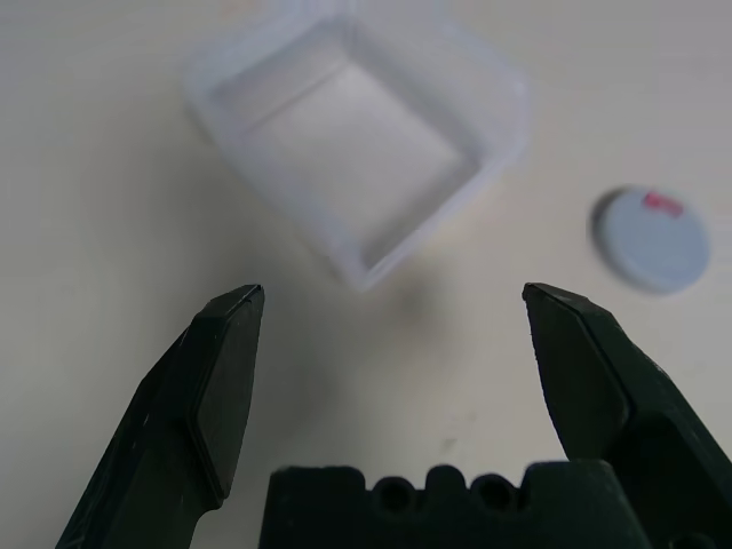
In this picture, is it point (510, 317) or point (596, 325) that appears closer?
point (596, 325)

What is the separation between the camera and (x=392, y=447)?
16.8 centimetres

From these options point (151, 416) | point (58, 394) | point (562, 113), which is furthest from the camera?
point (562, 113)

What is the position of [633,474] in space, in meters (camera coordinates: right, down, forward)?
(0.048, 0.035, 0.078)

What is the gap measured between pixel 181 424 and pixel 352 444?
0.101 m

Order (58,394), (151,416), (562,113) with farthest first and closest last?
(562,113) → (58,394) → (151,416)

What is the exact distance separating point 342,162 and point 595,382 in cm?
15.5

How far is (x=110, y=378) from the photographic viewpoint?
0.557 feet

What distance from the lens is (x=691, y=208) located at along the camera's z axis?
0.213m

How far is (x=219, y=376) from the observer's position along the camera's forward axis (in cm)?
9.1

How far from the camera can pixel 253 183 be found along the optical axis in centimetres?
20.4

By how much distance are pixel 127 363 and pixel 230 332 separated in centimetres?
9.7

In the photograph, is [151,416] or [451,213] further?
[451,213]

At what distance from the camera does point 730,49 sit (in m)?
0.258

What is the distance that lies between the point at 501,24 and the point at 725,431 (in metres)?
0.228

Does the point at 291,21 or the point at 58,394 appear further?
the point at 291,21

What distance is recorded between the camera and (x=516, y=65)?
24.3cm

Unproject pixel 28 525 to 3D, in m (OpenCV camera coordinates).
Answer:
(-0.111, 0.085, 0.150)

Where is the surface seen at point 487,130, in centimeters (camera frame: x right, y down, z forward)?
(6.4, -7.1, 22.2)

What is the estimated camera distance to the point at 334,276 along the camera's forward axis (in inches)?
7.57

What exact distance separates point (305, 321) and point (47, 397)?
9.9 cm

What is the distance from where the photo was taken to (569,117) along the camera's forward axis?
0.231m

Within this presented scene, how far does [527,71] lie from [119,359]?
9.54 inches
